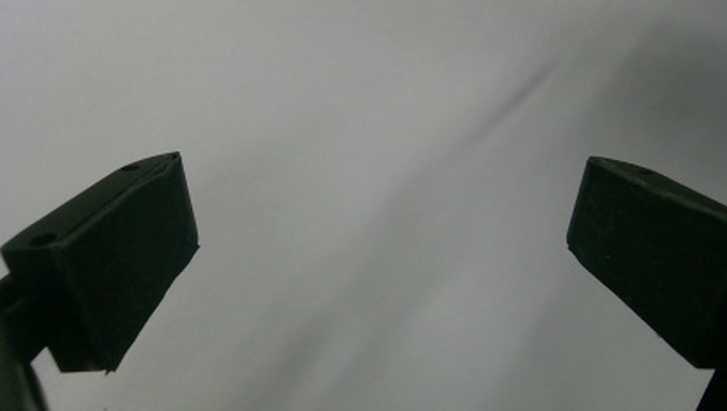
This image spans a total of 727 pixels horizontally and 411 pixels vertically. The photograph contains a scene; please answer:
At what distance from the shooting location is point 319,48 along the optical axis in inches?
9.71

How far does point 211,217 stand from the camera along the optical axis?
18.5 centimetres

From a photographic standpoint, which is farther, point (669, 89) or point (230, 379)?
point (669, 89)

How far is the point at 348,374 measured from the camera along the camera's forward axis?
6.06 inches

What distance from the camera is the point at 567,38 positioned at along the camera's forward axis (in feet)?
0.870

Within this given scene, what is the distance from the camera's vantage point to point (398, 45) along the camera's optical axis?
0.827ft

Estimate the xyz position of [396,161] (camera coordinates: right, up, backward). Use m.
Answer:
(0.018, 0.024, -0.207)

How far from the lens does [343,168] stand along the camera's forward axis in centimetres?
20.3

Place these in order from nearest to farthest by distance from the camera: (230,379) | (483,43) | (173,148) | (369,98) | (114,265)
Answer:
1. (114,265)
2. (230,379)
3. (173,148)
4. (369,98)
5. (483,43)

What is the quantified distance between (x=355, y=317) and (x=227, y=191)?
0.292 ft

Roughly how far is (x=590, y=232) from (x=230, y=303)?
13.8 centimetres

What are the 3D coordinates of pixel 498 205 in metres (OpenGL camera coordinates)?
(0.068, 0.000, -0.197)

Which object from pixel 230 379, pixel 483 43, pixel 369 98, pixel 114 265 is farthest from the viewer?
pixel 483 43

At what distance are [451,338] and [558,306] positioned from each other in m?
0.052

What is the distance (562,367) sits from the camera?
16.0 cm

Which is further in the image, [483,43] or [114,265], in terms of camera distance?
[483,43]

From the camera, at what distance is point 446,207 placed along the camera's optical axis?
0.194 metres

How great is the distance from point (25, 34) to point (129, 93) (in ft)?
0.301

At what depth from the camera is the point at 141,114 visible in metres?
0.214

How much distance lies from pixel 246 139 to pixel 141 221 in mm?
143

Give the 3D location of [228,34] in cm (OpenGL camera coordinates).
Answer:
(-8.8, 11.1, -25.0)

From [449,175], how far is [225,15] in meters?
0.188
